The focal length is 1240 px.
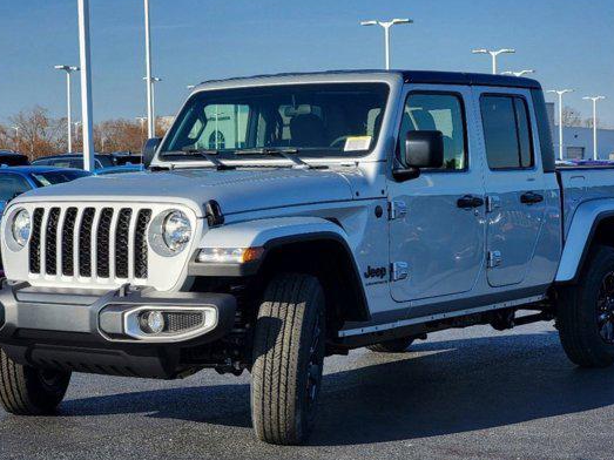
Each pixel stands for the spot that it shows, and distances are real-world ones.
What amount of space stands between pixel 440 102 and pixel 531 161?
1030 mm

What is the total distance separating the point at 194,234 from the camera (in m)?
5.90

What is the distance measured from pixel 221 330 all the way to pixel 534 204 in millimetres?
3189

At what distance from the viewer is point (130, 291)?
5.94 metres

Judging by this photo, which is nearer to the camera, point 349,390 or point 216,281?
point 216,281

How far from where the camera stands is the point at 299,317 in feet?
19.9

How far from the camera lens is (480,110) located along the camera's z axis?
7.99 metres

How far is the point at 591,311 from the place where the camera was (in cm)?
865

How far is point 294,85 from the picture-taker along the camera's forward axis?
764 cm

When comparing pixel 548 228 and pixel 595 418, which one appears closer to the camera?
pixel 595 418

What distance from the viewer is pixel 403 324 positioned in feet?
23.3

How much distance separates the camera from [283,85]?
7.68 meters

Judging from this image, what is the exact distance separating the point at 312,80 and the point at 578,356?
9.36ft

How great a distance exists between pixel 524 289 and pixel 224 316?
3005 mm

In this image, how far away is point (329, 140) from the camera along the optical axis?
23.7 ft

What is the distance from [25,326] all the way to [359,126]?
2.30 m

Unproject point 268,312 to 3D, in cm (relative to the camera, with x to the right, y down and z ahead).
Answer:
(-19, 41, 607)

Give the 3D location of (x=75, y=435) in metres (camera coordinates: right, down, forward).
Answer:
(-1.24, 1.10, 6.64)

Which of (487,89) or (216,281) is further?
(487,89)

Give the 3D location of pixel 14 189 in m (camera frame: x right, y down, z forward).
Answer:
(-4.27, -0.59, 18.09)

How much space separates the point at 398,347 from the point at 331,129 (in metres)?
2.91
